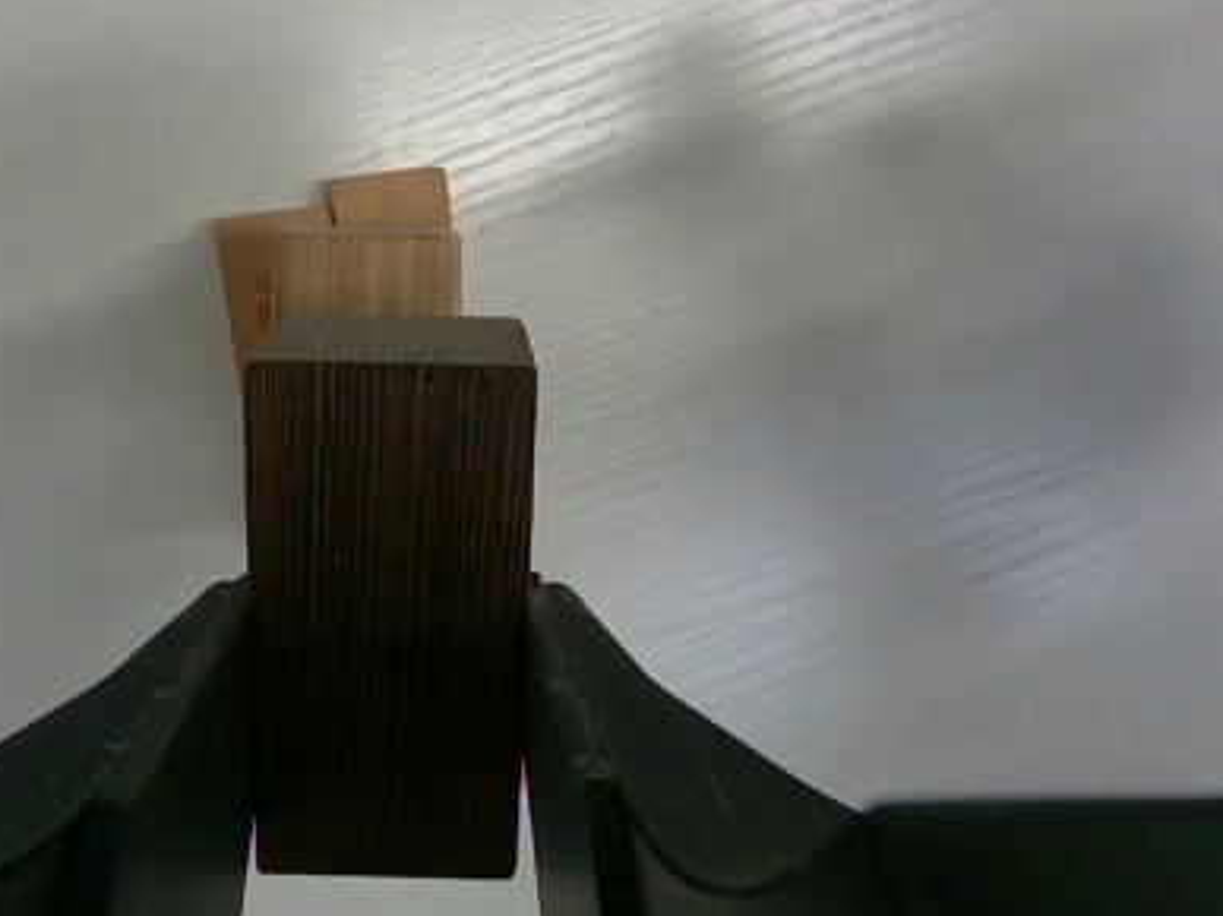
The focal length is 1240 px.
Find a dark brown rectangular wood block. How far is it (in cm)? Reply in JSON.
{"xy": [387, 427], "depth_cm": 12.7}
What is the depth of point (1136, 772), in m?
0.328
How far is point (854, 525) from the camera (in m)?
0.302
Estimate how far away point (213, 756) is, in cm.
11.5
